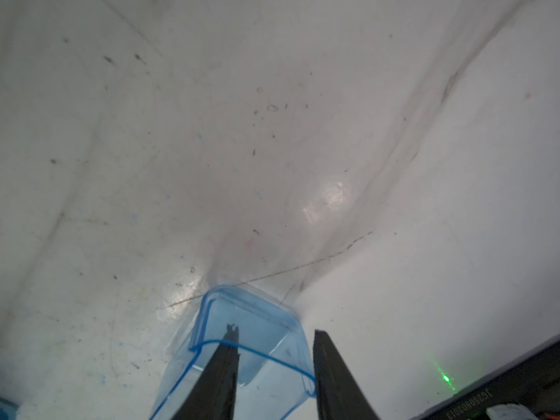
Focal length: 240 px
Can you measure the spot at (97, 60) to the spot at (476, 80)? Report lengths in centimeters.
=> 14.1 cm.
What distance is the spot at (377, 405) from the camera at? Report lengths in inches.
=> 6.1 in.
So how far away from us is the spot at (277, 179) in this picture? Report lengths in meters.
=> 0.097 m.
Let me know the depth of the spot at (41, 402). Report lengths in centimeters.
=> 11.5 cm.
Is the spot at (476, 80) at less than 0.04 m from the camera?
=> No.
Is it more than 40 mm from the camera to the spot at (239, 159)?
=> Yes.
